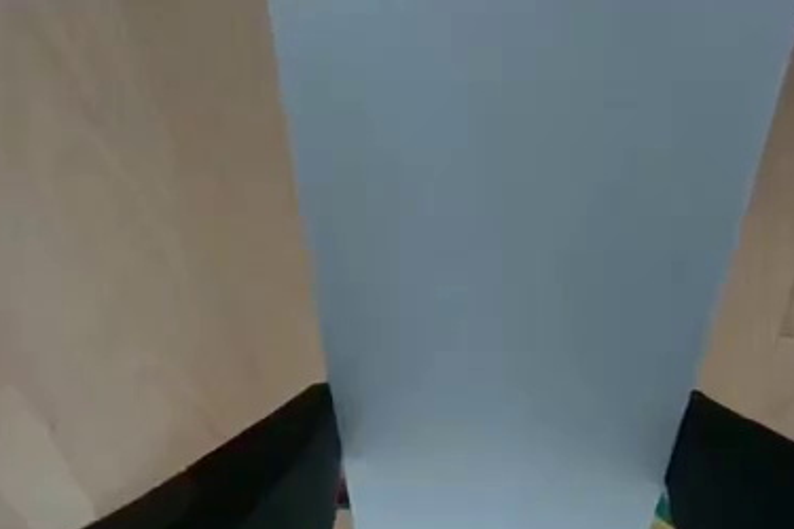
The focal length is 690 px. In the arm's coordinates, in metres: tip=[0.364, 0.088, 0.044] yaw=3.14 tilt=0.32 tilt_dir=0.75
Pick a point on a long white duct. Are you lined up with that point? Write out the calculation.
Long white duct: pixel (534, 51)
Where the gripper would land: (503, 410)
Offset right in the image: about 0.003 m
Offset up in the image: about 0.060 m
Image right, in the arm's axes = (cos(yaw), sin(yaw)) = (cos(3.14), sin(3.14)) = (-1.000, 0.002)
Image up, in the arm's axes = (-sin(yaw), cos(yaw)) = (-0.002, -1.000)
Move = offset right * image right + offset up * image up = 0.003 * (-1.000, 0.002) + 0.060 * (-0.002, -1.000) = (-0.003, -0.060) m
Goal = tip + move = (0.364, 0.088) + (-0.003, -0.060) = (0.361, 0.028) m
Distance to move = sqrt((-0.003)^2 + (-0.060)^2) = 0.060 m
Lined up (within 0.02 m)? 0.060 >= 0.02, so no
